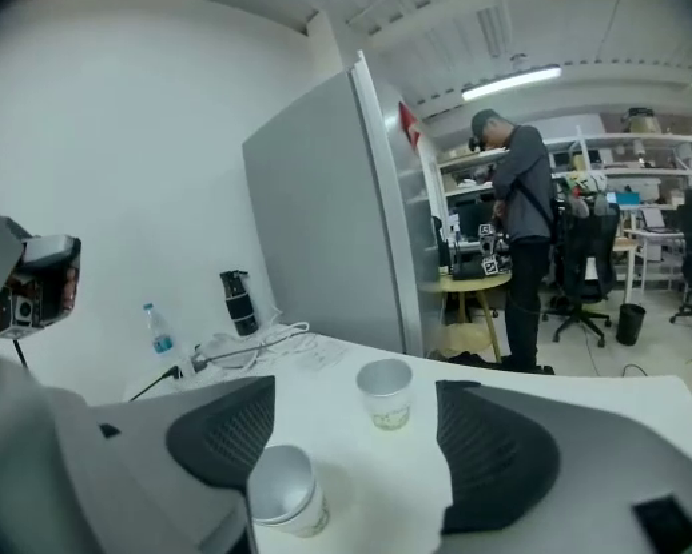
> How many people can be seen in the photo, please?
There is one person in the photo.
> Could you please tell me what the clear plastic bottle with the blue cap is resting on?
The bottle is standing on the white table, near the wall.
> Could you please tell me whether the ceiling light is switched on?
Yes, the ceiling light is switched on.
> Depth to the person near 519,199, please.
~81 centimeters
